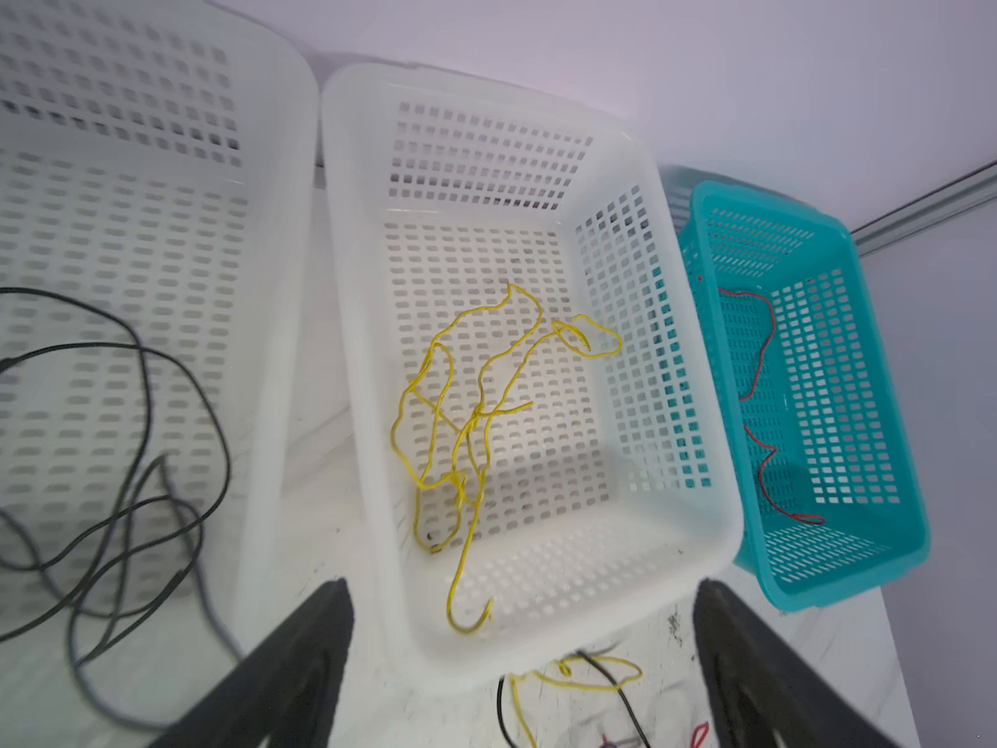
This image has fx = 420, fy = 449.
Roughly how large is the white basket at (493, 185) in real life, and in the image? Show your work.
True size ≈ 35.3 cm
Edges: (487, 81), (574, 647)
Size in the image = sqrt((574 - 487)^2 + (647 - 81)^2) = 573 px
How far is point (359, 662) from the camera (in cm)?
28.4
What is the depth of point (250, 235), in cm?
30.6
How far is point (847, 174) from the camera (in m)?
0.47
